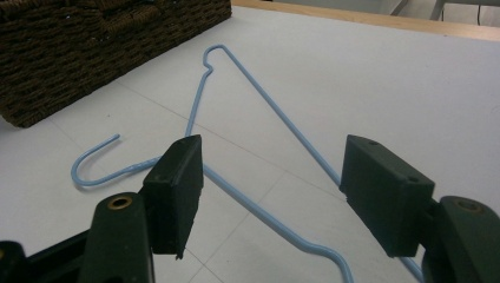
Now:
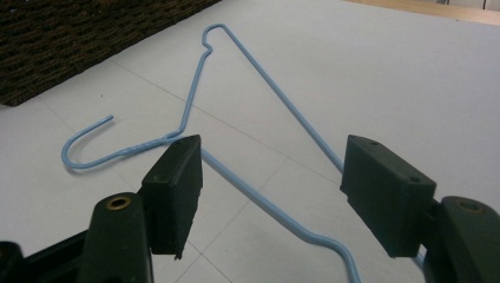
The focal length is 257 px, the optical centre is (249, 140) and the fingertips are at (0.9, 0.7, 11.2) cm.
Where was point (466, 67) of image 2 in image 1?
[456, 81]
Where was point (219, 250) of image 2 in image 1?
[221, 261]
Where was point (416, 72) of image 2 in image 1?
[409, 86]
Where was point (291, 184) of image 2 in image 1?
[289, 196]
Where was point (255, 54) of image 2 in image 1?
[253, 73]
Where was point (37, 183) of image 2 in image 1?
[48, 200]
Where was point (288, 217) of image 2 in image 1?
[286, 228]
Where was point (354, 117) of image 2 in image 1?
[349, 131]
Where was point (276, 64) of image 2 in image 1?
[274, 81]
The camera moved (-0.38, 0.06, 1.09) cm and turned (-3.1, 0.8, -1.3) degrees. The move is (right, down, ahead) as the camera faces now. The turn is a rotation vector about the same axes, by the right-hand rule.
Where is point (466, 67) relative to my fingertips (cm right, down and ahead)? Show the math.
In image 1: (456, 81)
Lens distortion: small, but the shift is too small to rely on once the turn is undone
Depth ≈ 25.3 cm
Right of the camera ≈ 21.6 cm
Down from the camera ≈ -7.3 cm
Offset = (right, down, depth) - fingertips = (21.6, -7.3, 25.3) - (0.9, 0.7, 11.2) = (20.7, -8.0, 14.1) cm
Between the fingers? no
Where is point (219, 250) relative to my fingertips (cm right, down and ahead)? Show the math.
In image 1: (221, 261)
Lens distortion: small
Corrected for the turn = (221, 261) rotated by (3.1, -0.8, 1.3) degrees = (216, 244)
Shift in y = 244 - 250 = -6 px, too small to triangulate
Depth ≈ 15.6 cm
Right of the camera = (x - centre x) * depth / focal length = (219 - 249) * 15.6 / 257 = -1.8 cm
Down from the camera = (y - centre y) * depth / focal length = (250 - 140) * 15.6 / 257 = 6.7 cm
Offset = (right, down, depth) - fingertips = (-1.8, 6.7, 15.6) - (0.9, 0.7, 11.2) = (-2.7, 6.0, 4.4) cm
Between the fingers? no
